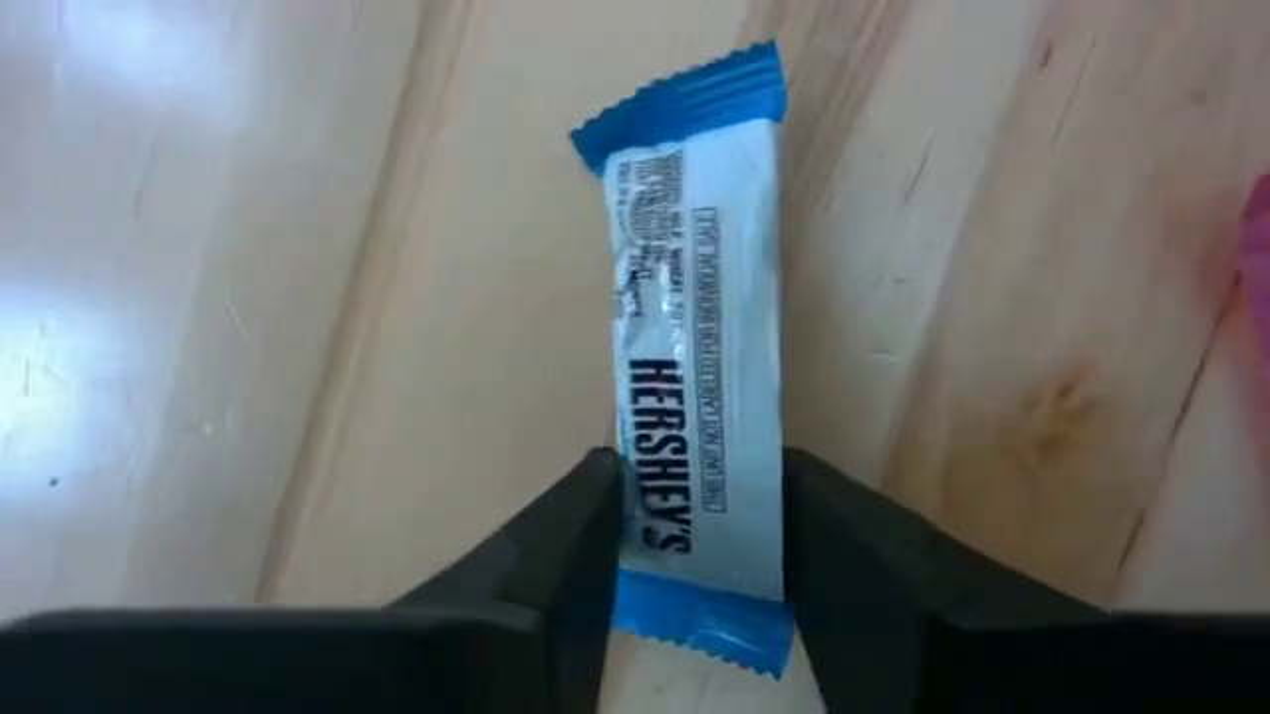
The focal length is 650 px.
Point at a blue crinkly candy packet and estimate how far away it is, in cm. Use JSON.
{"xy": [677, 147], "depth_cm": 8.7}
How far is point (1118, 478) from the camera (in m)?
0.092
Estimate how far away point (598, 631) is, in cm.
8.2
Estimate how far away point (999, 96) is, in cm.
9.1
